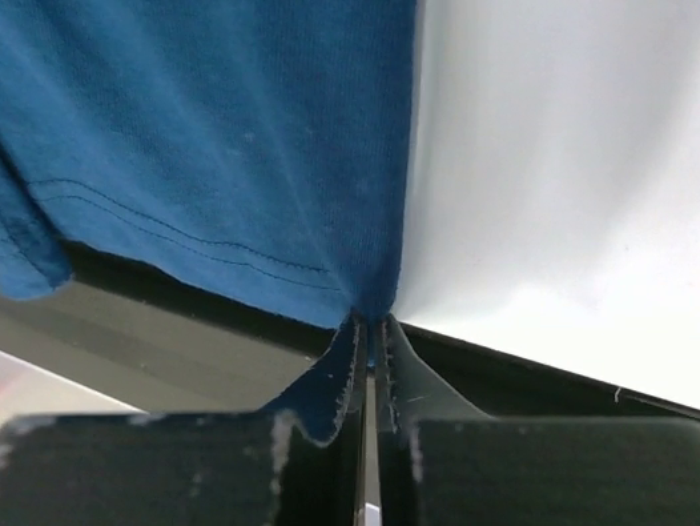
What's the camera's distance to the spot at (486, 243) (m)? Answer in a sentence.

The spot at (486, 243) is at a depth of 0.135m.

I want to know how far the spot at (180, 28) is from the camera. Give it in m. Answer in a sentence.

In this image, the depth of the spot at (180, 28) is roughly 0.120m.

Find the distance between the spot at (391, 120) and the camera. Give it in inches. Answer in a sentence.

The distance between the lens and the spot at (391, 120) is 4.5in.

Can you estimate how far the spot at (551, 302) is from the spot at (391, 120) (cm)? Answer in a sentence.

The spot at (391, 120) and the spot at (551, 302) are 6.6cm apart.

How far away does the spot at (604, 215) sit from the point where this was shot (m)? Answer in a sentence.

The distance between the lens and the spot at (604, 215) is 0.114m.

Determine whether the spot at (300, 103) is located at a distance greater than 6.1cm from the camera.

Yep

